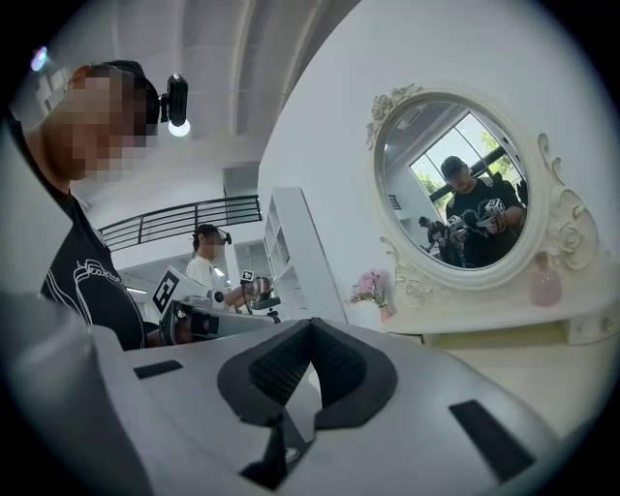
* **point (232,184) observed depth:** 3795 mm
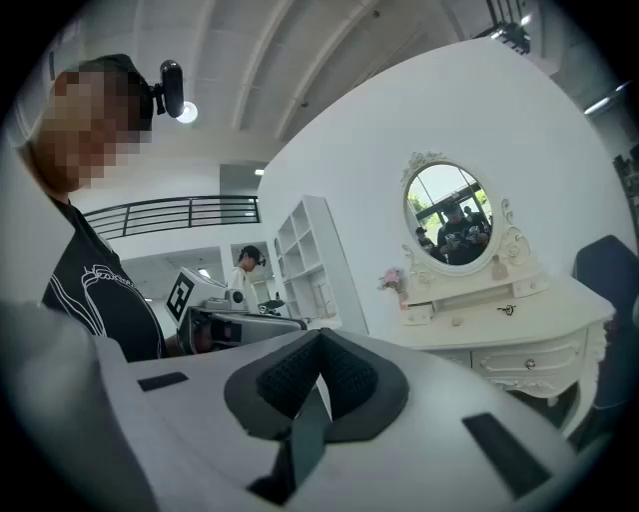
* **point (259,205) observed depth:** 3465 mm
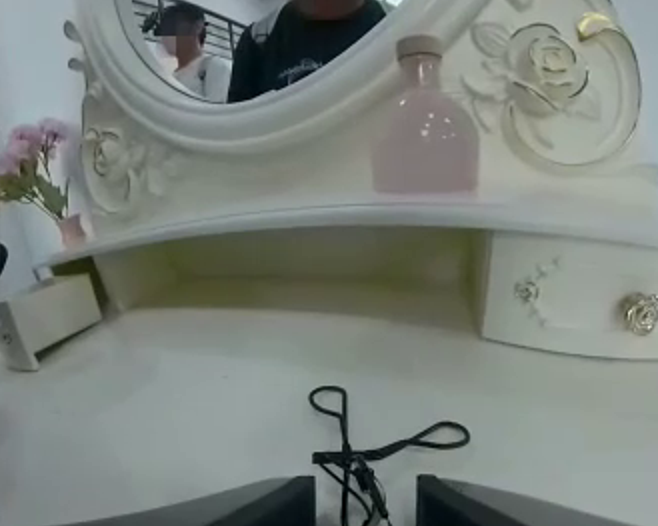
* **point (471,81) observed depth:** 211 mm
